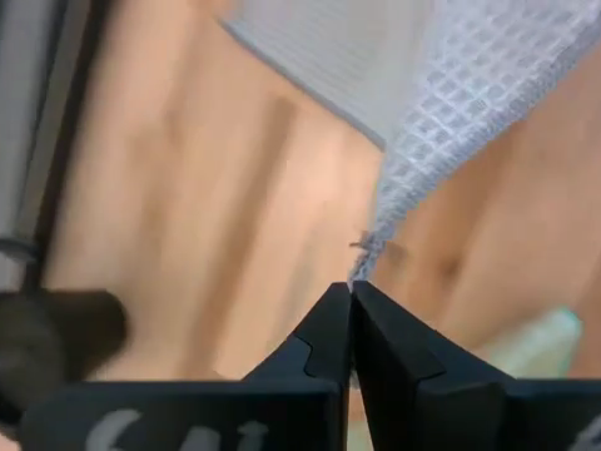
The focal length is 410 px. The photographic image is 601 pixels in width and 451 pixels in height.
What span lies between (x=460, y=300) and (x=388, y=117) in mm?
161

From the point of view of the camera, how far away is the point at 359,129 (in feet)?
1.122

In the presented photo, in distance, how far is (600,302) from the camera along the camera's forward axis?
0.294 m

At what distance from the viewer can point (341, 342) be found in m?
0.070

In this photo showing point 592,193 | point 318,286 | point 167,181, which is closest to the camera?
point 592,193

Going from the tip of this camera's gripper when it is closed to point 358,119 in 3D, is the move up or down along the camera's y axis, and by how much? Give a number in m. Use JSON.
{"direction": "up", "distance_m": 0.109}

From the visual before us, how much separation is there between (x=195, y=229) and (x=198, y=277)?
4.7cm

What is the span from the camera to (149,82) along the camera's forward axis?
1.320ft

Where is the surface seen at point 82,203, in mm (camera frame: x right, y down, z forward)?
(-233, -23, 437)

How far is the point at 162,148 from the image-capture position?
1.320 feet

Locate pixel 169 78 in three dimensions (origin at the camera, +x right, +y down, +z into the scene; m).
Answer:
(-0.126, -0.142, 0.395)

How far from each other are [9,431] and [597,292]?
50.9 cm

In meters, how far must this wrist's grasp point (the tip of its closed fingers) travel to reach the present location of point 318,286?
0.254

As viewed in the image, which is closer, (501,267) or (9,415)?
(501,267)

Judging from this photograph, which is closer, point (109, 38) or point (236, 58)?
point (236, 58)

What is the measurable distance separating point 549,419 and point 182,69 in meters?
0.415

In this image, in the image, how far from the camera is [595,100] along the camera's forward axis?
28.9 cm

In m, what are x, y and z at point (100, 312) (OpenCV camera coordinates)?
(-0.193, 0.084, 0.393)

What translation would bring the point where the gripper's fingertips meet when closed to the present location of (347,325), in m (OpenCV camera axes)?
(-0.004, -0.001, -0.031)

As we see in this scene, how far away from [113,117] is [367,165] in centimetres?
26.6

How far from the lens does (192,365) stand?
1.331ft

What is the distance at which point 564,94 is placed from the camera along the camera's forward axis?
0.295 m

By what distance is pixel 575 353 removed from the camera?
0.986ft

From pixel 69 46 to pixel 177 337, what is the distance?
0.311m

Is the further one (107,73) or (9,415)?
(107,73)

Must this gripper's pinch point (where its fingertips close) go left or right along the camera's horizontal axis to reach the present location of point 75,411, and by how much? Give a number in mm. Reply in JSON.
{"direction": "left", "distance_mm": 33}

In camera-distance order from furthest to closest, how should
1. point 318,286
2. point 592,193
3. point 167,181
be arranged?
point 167,181 > point 318,286 > point 592,193
